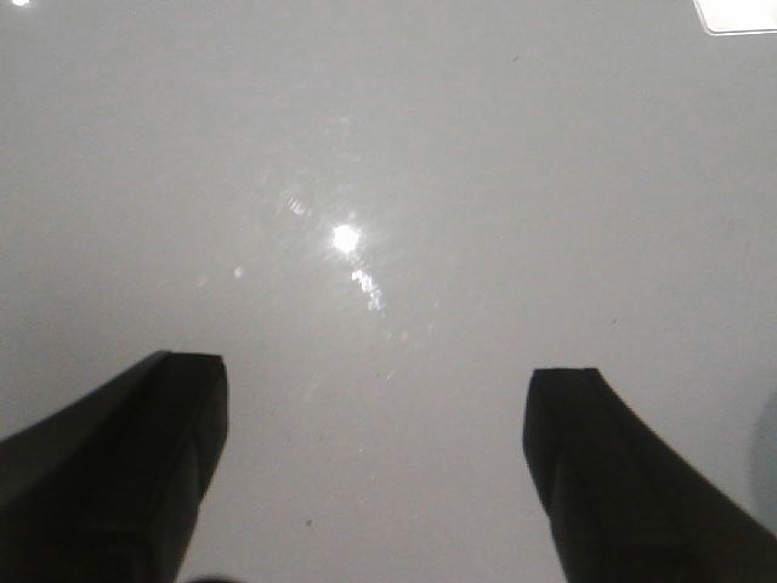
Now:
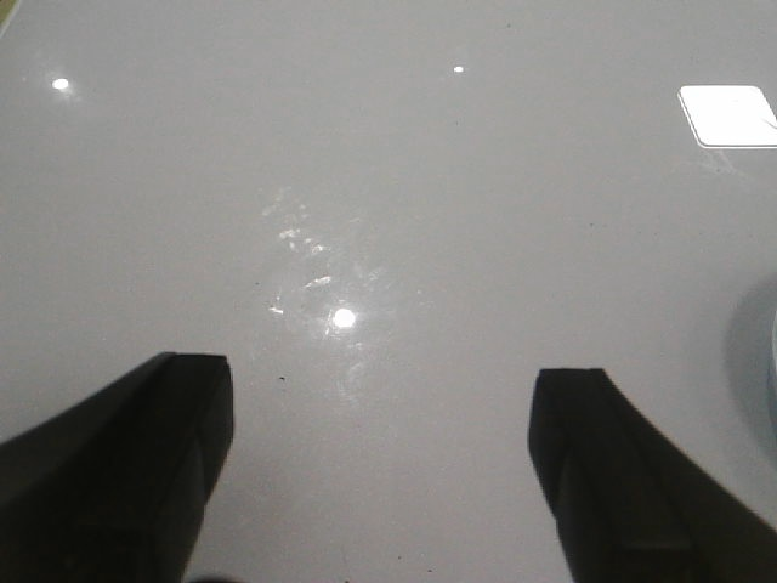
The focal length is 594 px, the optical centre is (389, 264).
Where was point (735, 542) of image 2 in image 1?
on the gripper
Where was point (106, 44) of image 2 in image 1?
[71, 113]
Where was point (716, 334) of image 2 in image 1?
[738, 452]
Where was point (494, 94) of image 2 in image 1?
[501, 154]
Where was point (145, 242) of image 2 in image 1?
hidden
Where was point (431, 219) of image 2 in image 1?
[441, 325]
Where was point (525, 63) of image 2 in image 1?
[532, 109]
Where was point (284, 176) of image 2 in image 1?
[283, 280]
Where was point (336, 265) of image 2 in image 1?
[346, 391]
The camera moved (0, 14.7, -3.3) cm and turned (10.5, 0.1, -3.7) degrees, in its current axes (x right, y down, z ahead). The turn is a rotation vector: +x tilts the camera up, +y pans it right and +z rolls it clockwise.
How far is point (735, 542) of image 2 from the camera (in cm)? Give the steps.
In image 1: it moves with the camera, so can't triangulate
Depth ≈ 6.9 cm
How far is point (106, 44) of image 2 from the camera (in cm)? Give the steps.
In image 1: (71, 113)
Lens distortion: small
Without the rotation = (71, 113) rotated by (-10.5, -0.1, 3.7) degrees = (86, 205)
Shift in y = 205 - 44 = 161 px
Pixels from centre = 205 - 264 = -59 px
Depth = (focal length * move down - pixels from centre * move ahead) / shift = (594 * 14.7 - (-59) * (-3.3)) / 161 = (8731.8 - 194.7) / 161 = 8537.1 / 161 = 53.0 cm
